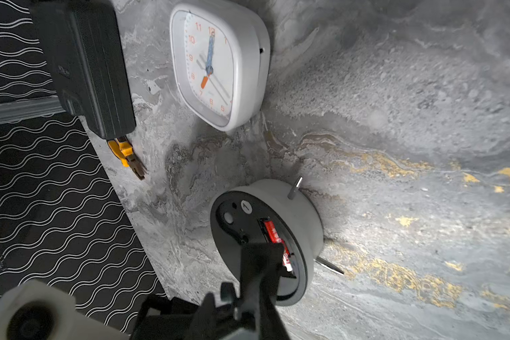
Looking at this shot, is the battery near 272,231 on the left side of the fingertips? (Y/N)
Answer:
N
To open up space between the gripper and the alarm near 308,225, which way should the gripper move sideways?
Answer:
left
